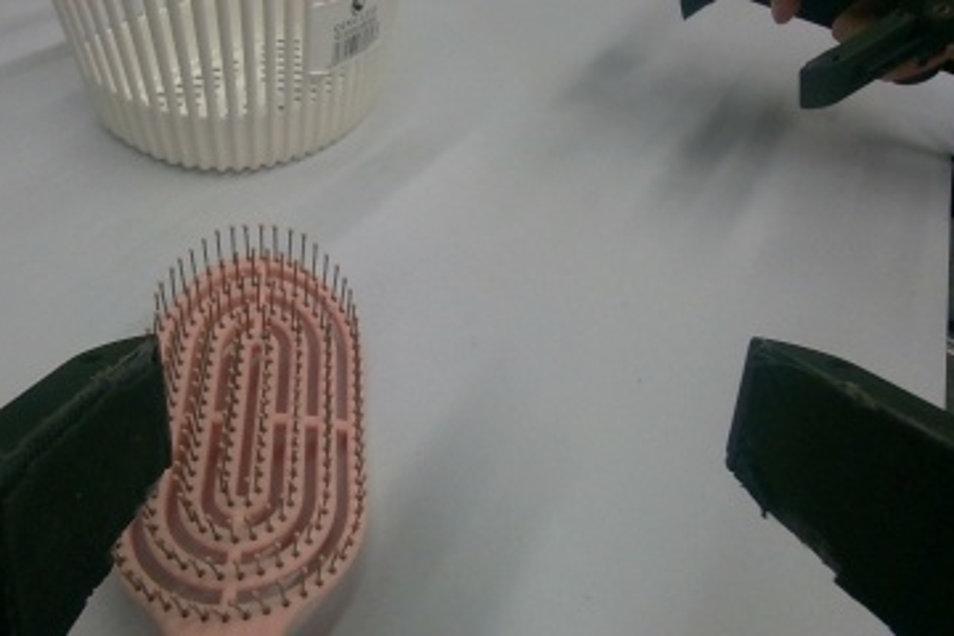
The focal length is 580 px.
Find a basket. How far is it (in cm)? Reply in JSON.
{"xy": [231, 83], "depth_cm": 22.1}
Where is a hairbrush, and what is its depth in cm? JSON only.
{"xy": [239, 544], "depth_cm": 15.3}
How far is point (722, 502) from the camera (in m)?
0.199
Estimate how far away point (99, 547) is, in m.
0.070
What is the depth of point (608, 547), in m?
0.184
